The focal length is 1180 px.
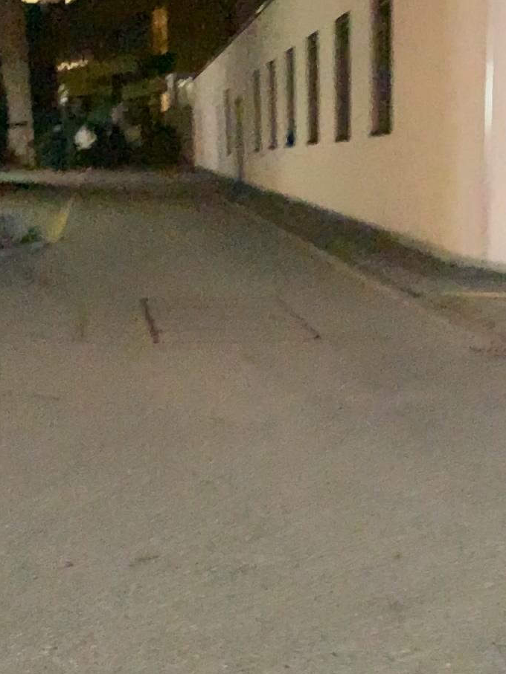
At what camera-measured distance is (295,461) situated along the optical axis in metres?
4.83

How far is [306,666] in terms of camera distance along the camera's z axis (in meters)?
3.13

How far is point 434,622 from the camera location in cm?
343

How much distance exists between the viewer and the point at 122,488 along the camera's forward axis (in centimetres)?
456

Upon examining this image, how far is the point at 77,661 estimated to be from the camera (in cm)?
315

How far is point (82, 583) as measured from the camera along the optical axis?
3698 millimetres

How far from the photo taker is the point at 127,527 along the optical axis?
13.7 ft

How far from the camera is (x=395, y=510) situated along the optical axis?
4.35 metres
